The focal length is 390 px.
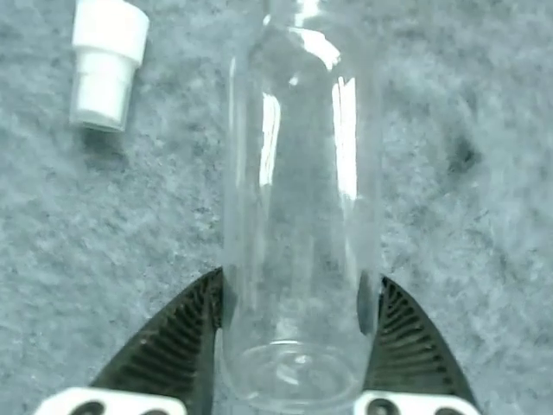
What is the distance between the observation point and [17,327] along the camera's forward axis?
139 mm

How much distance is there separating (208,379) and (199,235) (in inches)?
2.40

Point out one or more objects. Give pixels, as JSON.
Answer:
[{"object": "clear plastic bottle", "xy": [297, 174]}]

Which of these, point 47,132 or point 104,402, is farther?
point 47,132

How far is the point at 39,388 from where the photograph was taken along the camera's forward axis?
139 millimetres

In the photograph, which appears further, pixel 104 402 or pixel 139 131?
pixel 139 131

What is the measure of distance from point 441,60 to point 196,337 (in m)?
0.134

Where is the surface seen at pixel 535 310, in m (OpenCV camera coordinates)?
(0.096, 0.040, 0.151)

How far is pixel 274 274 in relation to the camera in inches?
5.56

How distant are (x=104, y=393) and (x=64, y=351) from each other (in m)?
0.076

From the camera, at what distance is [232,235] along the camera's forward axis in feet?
0.472

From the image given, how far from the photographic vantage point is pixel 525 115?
0.504 ft

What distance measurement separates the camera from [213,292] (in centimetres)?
12.3

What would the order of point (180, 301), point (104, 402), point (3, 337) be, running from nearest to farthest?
point (104, 402) < point (180, 301) < point (3, 337)

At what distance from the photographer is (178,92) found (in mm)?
146

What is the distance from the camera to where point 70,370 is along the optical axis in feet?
0.459

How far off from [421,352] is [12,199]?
5.66 inches

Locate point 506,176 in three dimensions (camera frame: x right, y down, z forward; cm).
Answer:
(8.5, -1.2, 15.2)
